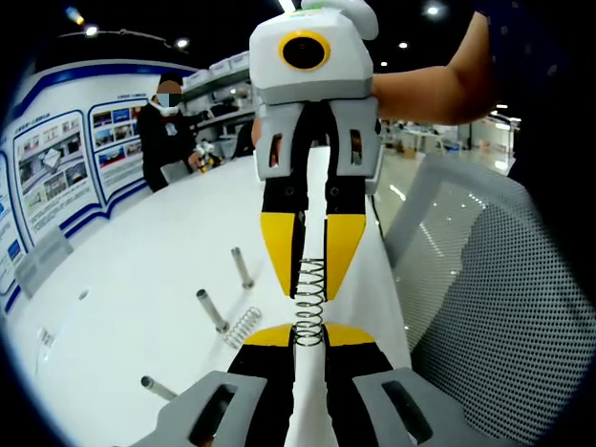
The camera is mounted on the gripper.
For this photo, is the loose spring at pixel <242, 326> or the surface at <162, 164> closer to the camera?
That would be the loose spring at pixel <242, 326>.
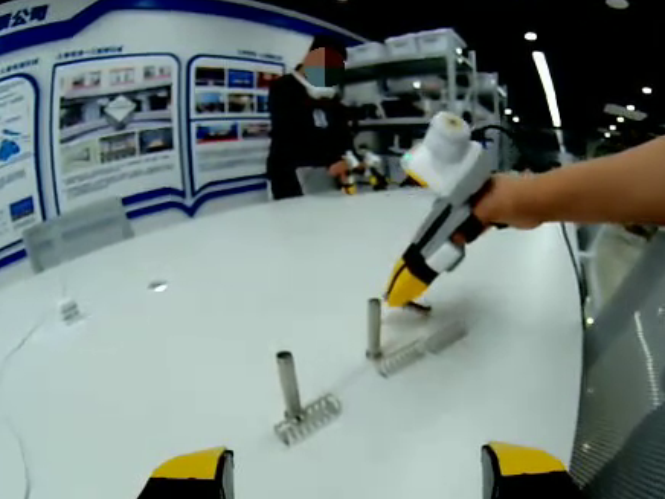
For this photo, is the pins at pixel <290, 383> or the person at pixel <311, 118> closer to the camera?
That would be the pins.
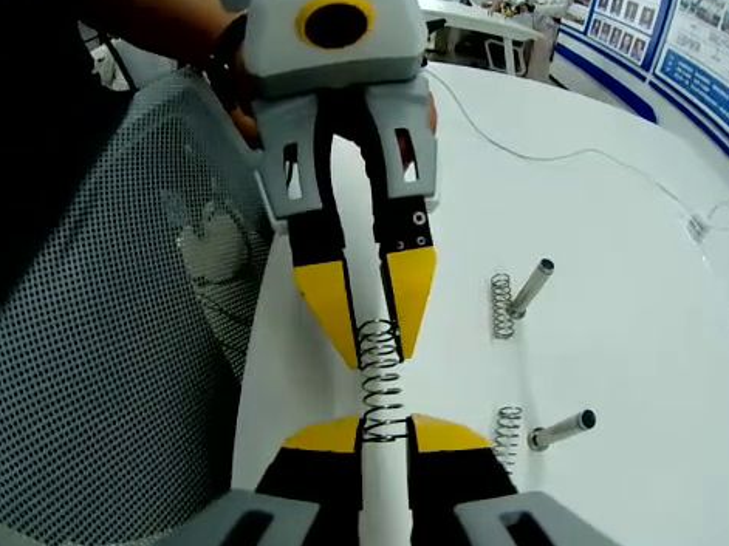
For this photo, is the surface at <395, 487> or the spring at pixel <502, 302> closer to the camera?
That would be the surface at <395, 487>.
